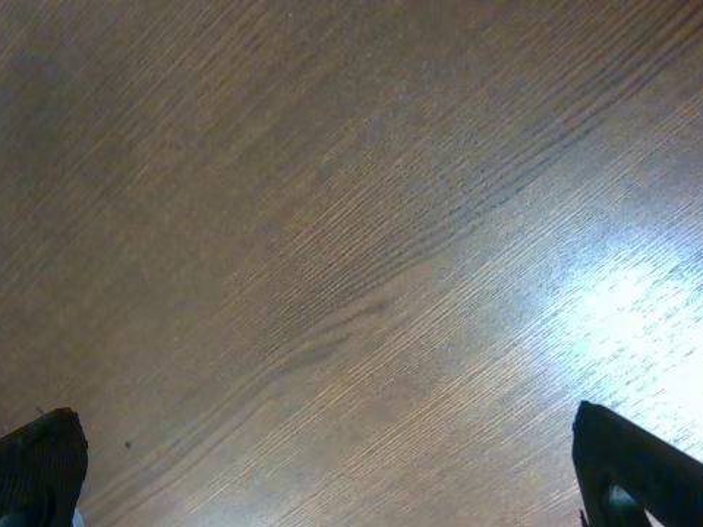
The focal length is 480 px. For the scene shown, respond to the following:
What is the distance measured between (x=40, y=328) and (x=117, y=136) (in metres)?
0.144

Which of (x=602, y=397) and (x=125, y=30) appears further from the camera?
(x=602, y=397)

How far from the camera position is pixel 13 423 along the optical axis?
323 mm

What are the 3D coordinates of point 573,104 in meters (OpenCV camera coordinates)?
(0.131, -0.095, 0.294)

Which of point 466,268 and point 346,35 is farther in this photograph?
point 466,268

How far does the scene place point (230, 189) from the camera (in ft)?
0.974

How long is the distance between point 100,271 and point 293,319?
0.134 metres

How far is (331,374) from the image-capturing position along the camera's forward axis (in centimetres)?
32.1

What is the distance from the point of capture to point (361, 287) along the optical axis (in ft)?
1.020

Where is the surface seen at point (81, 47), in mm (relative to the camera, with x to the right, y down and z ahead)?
(-167, -134, 278)

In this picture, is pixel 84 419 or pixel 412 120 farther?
pixel 84 419

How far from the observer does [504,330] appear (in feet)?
1.046

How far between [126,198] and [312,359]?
0.162m

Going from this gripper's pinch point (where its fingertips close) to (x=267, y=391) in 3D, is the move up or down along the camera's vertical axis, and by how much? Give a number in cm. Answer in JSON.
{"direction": "down", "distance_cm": 5.3}

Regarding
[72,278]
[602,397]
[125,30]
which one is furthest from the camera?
[602,397]

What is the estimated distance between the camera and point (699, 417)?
334 millimetres

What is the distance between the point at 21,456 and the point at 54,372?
29.4 centimetres

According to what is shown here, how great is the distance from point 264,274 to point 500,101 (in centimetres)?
18.0

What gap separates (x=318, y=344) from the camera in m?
0.317

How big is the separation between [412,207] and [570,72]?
12.0 centimetres

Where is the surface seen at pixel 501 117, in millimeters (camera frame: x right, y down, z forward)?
(90, -88, 294)

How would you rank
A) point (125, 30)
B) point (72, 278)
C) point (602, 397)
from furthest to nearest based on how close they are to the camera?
point (602, 397)
point (72, 278)
point (125, 30)

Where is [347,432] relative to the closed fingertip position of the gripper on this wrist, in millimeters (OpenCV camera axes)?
(5, 82, 235)

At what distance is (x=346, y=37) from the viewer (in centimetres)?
28.3

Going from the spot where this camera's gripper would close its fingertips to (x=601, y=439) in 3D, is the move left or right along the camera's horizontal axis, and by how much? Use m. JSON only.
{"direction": "right", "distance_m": 0.053}

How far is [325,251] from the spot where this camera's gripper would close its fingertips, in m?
0.216

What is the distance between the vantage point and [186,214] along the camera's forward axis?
0.299 m
